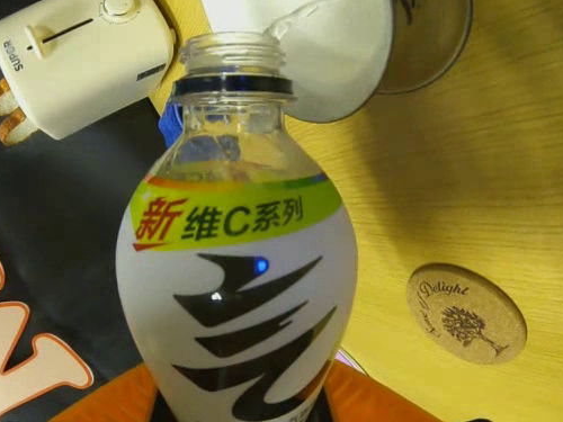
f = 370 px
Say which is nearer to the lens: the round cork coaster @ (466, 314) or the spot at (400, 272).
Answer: round cork coaster @ (466, 314)
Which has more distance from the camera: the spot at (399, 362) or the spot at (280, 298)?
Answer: spot at (399, 362)
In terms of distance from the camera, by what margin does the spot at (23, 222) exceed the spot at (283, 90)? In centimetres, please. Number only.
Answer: 39.3
